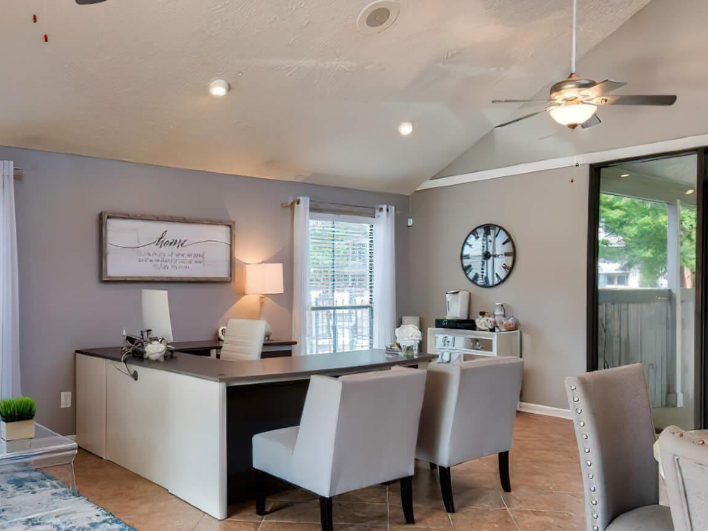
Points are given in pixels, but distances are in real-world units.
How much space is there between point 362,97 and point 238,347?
2279 mm

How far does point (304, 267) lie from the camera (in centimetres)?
608

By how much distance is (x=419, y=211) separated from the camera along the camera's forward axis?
7.18m

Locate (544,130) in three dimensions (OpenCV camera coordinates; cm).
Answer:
(174, -124, 589)

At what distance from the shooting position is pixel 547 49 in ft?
17.1

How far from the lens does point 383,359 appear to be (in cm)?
384

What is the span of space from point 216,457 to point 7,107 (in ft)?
9.19

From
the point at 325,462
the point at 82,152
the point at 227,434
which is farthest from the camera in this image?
the point at 82,152

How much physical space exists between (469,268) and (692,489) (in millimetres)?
5341

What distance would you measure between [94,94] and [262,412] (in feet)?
8.14

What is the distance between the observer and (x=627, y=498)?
7.31 ft

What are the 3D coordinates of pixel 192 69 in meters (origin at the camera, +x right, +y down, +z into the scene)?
(-1.13, -1.34, 4.21)

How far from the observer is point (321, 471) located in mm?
2827

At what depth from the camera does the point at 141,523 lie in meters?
3.07

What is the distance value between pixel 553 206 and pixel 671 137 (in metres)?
1.12

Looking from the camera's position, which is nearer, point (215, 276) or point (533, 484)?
point (533, 484)

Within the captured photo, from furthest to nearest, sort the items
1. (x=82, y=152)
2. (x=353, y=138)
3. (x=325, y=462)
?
1. (x=353, y=138)
2. (x=82, y=152)
3. (x=325, y=462)

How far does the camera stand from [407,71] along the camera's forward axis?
4917mm

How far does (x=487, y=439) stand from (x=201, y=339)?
9.45 feet

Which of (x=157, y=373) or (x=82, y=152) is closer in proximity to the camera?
(x=157, y=373)

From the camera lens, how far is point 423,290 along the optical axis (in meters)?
7.11

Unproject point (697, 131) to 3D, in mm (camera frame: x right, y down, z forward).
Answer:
(2642, -1025, 5009)

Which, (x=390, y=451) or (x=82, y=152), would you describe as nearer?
(x=390, y=451)
